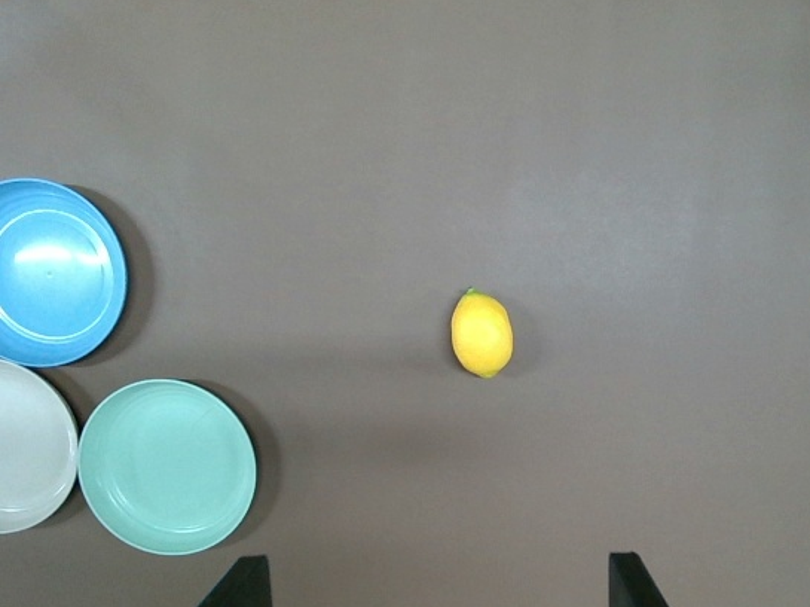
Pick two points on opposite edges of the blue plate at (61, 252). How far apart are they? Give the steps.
Actual size ≈ 18.8 cm
Edge pixels: (63, 186), (63, 363)
Size in pixels = 363 - 186 = 177 px
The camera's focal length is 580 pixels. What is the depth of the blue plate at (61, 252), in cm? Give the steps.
Depth = focal length × actual size / size in pixels = 580 × 18.8 / 177 = 61.6 cm
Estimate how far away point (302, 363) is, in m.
0.630
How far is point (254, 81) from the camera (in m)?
0.597
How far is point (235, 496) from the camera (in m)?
0.636
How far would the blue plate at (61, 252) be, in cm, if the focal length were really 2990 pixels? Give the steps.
Depth = focal length × actual size / size in pixels = 2990 × 18.8 / 177 = 317.6 cm
